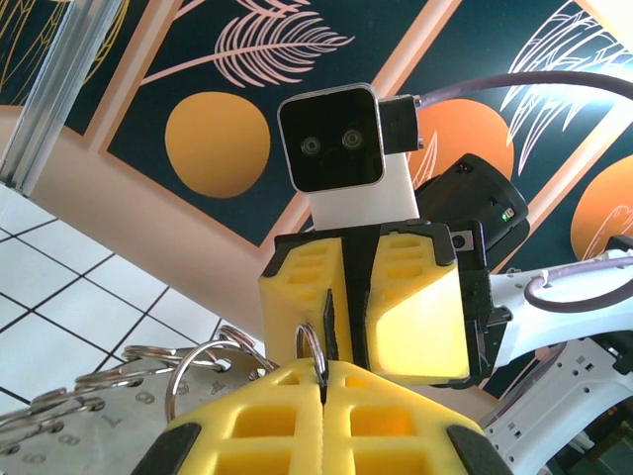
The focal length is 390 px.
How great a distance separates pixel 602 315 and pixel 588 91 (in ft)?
1.570

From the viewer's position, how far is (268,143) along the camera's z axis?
25.99 inches

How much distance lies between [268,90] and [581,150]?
1.761 ft

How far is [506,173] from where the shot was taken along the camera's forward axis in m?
0.673

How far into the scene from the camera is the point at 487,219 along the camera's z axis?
23.3 cm

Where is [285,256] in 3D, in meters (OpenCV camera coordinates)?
(-0.011, 0.007, 0.151)

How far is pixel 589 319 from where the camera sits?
1.045ft

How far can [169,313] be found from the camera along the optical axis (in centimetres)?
58.7

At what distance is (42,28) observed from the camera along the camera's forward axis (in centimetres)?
54.3

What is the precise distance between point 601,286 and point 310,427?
1.147 ft

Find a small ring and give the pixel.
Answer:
[313,342]

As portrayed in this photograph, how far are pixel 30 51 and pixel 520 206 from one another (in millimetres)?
659

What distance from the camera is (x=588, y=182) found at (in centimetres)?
67.7

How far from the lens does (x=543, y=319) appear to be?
0.299 m

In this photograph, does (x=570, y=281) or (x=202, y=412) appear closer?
(x=202, y=412)

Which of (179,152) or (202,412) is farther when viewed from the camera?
(179,152)

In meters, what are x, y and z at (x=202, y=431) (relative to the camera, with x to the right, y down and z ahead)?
(-0.018, 0.031, 0.062)
